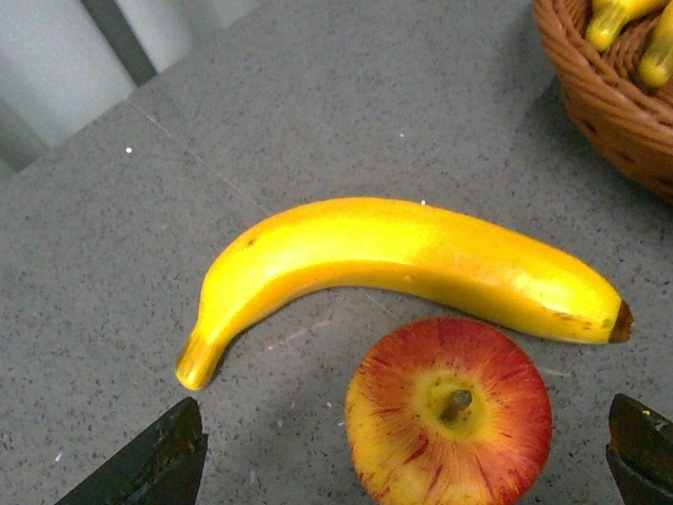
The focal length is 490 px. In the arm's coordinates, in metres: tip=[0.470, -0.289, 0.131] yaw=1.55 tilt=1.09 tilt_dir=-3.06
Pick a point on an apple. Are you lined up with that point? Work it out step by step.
Apple: at (451, 416)
Going straight down, the gripper lands at: (407, 457)
Offset right in the image ≈ 0.014 m
Offset up in the image ≈ 0.013 m
Image right, in the arm's axes = (cos(yaw), sin(yaw)) = (cos(1.55), sin(1.55)) = (0.021, 1.000)
Image up, in the arm's axes = (-sin(yaw), cos(yaw)) = (-1.000, 0.021)
Move = offset right · image right + offset up · image up = 0.014 · (0.021, 1.000) + 0.013 · (-1.000, 0.021) = (-0.013, 0.014) m
Goal = tip + move = (0.470, -0.289) + (-0.013, 0.014) = (0.457, -0.275) m
Distance to move = √((-0.013)² + 0.014²) = 0.019 m
Lined up (within 0.02 m)? 0.019 < 0.02, so yes
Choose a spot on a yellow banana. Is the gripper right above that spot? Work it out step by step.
Yellow banana: at (602, 37)
Going straight down, the gripper lands at: (407, 457)
Offset right in the image ≈ 0.108 m
Offset up in the image ≈ 0.206 m
Image right, in the arm's axes = (cos(yaw), sin(yaw)) = (cos(1.55), sin(1.55)) = (0.021, 1.000)
Image up, in the arm's axes = (-sin(yaw), cos(yaw)) = (-1.000, 0.021)
Move = offset right · image right + offset up · image up = 0.108 · (0.021, 1.000) + 0.206 · (-1.000, 0.021) = (-0.204, 0.112) m
Goal = tip + move = (0.470, -0.289) + (-0.204, 0.112) = (0.266, -0.177) m
Distance to move = √((-0.204)² + 0.112²) = 0.233 m
Lined up (within 0.02 m)? 0.233 ≥ 0.02, so no
